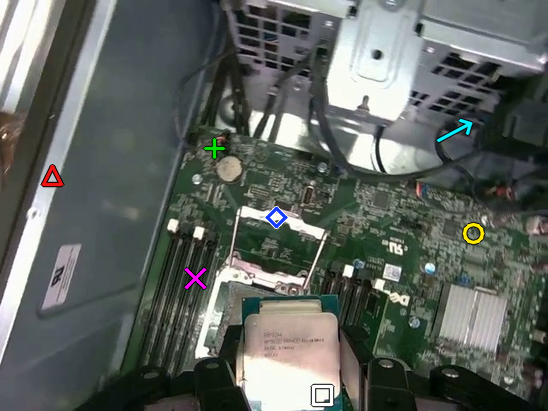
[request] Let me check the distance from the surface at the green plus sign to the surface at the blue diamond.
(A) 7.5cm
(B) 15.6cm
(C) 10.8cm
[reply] (A) 7.5cm
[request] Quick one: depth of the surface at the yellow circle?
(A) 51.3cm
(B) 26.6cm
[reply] (B) 26.6cm
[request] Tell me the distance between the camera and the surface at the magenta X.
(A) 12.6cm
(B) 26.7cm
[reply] (B) 26.7cm
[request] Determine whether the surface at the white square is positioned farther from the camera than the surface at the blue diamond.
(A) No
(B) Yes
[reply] (A) No
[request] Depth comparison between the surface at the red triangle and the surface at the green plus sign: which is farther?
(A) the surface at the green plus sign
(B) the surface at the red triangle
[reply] (A) the surface at the green plus sign
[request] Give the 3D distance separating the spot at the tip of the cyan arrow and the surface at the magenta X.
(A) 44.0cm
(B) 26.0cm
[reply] (B) 26.0cm
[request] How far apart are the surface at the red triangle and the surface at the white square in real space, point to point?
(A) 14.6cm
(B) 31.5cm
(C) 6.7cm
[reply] (A) 14.6cm
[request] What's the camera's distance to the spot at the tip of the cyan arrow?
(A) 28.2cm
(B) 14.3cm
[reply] (A) 28.2cm
